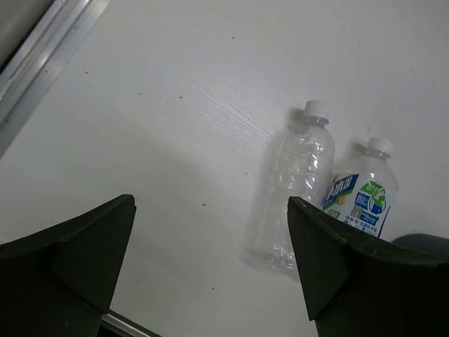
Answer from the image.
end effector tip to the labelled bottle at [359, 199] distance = 24.2 cm.
